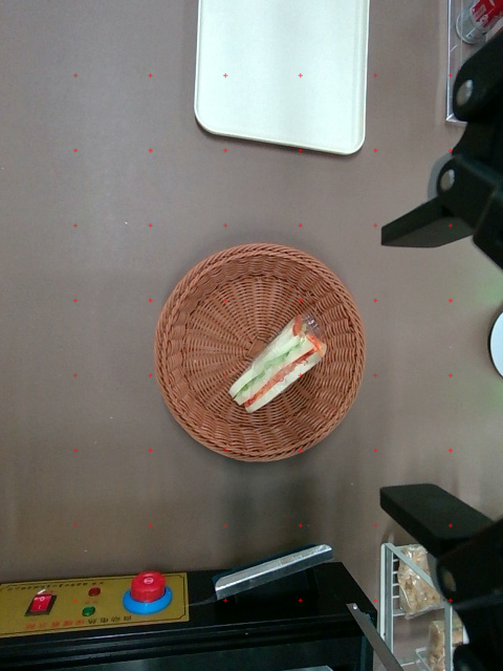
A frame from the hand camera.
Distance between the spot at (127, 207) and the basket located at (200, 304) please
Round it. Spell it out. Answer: Seven inches.
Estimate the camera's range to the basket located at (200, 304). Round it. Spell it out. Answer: Twenty-two inches.
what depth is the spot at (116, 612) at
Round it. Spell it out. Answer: Eighteen inches.
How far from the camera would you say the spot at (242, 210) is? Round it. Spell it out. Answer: Twenty-three inches.
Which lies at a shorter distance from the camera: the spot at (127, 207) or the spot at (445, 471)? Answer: The spot at (127, 207).
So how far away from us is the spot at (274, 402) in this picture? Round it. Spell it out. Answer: Twenty-three inches.
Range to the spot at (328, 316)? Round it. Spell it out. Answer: Twenty-four inches.
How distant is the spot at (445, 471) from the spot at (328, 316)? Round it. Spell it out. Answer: Fourteen inches.
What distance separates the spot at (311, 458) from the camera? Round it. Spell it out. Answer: Twenty-five inches.
